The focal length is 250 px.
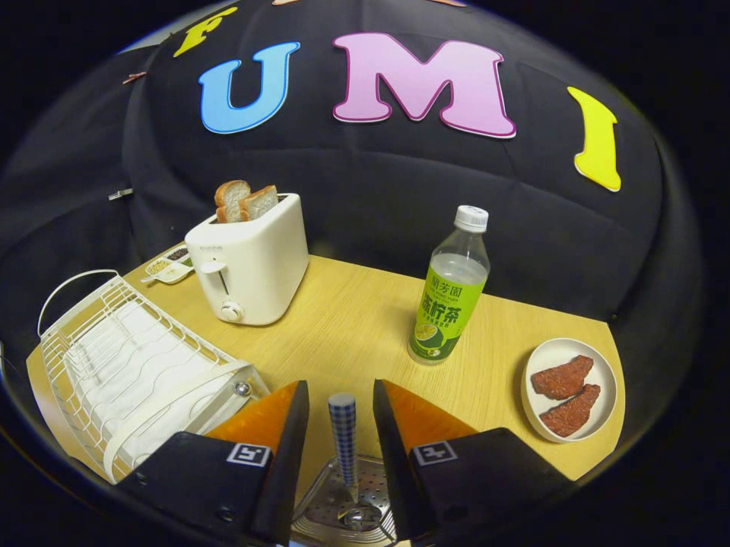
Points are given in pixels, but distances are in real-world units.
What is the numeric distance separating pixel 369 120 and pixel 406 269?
35.7 centimetres

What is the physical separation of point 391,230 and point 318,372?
34.3cm

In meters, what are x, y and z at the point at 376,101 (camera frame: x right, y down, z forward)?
(0.030, -0.360, 0.347)

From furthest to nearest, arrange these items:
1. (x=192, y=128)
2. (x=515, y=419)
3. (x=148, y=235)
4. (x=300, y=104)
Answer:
(x=148, y=235), (x=192, y=128), (x=300, y=104), (x=515, y=419)

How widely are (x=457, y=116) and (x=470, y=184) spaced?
152mm

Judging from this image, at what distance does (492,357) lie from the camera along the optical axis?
11.36 inches

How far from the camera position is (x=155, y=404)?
174mm

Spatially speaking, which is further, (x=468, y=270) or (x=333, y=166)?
(x=333, y=166)

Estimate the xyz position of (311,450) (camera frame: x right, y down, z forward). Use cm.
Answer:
(-4.7, 19.5, 17.6)

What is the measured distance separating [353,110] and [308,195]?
229 millimetres

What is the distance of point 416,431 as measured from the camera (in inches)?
3.22

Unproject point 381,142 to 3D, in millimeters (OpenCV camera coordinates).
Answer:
(35, -276, 397)

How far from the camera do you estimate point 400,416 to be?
96 millimetres

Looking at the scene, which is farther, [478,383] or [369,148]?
[369,148]

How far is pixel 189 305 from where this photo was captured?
0.355 m

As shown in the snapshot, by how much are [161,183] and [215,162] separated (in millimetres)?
343

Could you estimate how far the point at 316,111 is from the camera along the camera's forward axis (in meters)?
0.379

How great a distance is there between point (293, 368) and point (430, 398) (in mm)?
165

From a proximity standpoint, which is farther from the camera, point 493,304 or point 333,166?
point 333,166

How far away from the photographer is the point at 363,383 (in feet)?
0.842

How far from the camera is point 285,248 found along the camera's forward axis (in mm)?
331

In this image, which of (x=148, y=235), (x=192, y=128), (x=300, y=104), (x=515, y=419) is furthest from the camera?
(x=148, y=235)

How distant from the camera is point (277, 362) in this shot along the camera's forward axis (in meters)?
0.274
